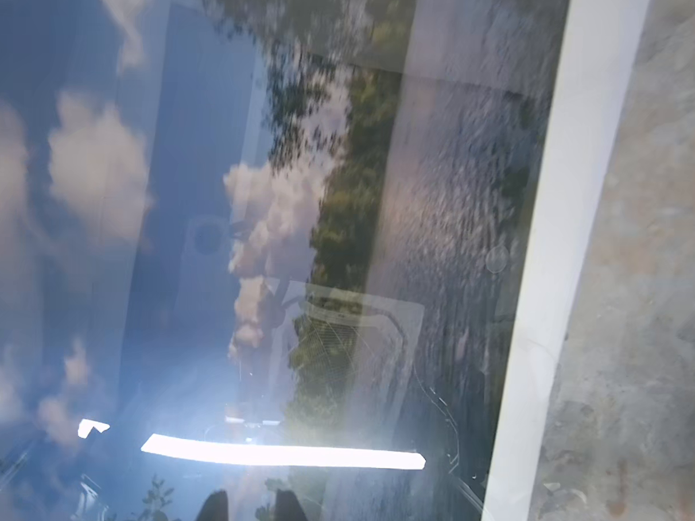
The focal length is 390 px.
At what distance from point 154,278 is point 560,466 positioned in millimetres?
215

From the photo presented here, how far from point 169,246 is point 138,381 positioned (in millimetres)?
55

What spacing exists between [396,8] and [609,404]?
0.201 metres

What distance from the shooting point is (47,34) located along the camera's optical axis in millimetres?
125

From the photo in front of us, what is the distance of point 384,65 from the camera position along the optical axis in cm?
17.1

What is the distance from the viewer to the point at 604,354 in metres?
0.220

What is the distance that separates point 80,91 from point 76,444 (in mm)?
133

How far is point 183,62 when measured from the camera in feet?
0.468

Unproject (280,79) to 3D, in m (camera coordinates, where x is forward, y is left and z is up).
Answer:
(0.156, 0.028, 0.067)

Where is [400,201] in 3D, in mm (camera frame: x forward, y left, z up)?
(177, -20, 23)

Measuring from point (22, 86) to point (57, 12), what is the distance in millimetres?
29

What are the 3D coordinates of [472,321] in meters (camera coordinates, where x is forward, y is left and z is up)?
(0.193, -0.054, -0.027)

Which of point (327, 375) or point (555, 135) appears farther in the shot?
point (555, 135)

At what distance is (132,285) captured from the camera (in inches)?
5.52

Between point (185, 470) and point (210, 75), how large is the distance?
15.4 cm

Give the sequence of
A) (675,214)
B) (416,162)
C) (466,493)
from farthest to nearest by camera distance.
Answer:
(675,214) > (466,493) > (416,162)

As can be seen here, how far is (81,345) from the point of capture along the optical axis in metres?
0.134

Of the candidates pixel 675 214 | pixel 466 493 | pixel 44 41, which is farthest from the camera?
pixel 675 214

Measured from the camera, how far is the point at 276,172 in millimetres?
158

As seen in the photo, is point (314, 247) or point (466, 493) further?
point (466, 493)

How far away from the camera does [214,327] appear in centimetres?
15.2

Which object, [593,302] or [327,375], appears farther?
[593,302]

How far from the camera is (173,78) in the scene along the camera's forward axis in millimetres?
142
